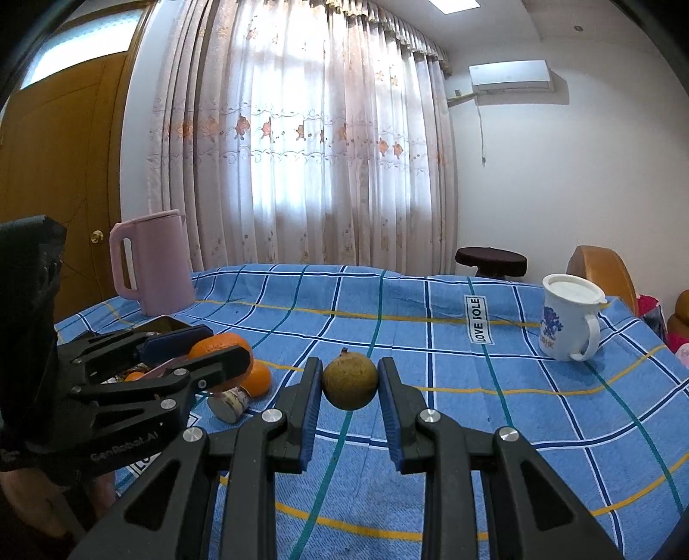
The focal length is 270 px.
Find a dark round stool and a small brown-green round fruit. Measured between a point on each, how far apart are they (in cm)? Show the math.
Dark round stool: at (496, 263), depth ≈ 172.5 cm
Small brown-green round fruit: at (350, 378), depth ≈ 10.8 cm
Gap in the image plane ≈ 113.4 cm
Depth gap = 172.5 − 10.8 = 161.7 cm
Total distance = √(gap in the image plane² + depth gap²) = √(113.4² + 161.7²) = 197.5 cm
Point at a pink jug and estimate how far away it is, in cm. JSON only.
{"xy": [163, 290], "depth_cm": 45.7}
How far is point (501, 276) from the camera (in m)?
1.77
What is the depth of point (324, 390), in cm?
11.2
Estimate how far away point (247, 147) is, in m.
1.03
